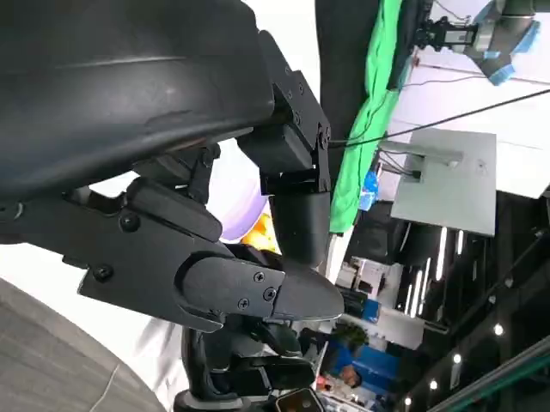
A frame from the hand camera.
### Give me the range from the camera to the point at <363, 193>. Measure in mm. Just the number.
1199

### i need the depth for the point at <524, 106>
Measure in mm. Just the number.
1591

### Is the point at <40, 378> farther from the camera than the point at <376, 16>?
Yes.

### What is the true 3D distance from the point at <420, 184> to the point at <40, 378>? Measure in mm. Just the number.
1433

